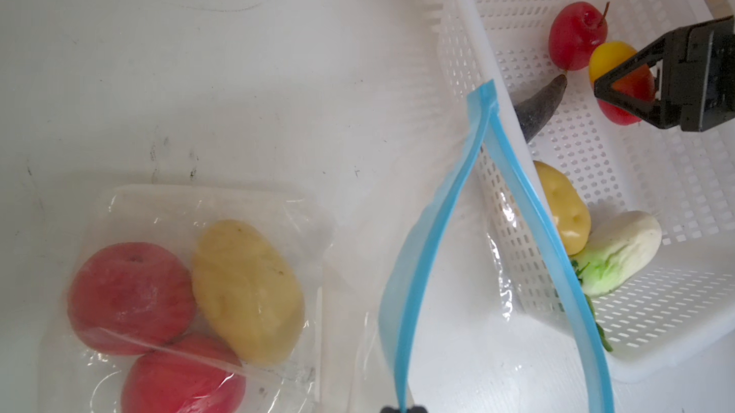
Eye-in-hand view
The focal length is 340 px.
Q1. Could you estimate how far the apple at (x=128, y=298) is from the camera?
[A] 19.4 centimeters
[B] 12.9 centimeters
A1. [A] 19.4 centimeters

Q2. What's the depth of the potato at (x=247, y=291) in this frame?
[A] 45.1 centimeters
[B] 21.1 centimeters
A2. [B] 21.1 centimeters

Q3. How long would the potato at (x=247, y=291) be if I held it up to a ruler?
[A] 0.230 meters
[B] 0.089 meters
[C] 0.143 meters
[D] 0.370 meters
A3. [B] 0.089 meters

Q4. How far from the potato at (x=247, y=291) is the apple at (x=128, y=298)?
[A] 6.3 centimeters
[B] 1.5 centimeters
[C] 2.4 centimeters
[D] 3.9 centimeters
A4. [A] 6.3 centimeters

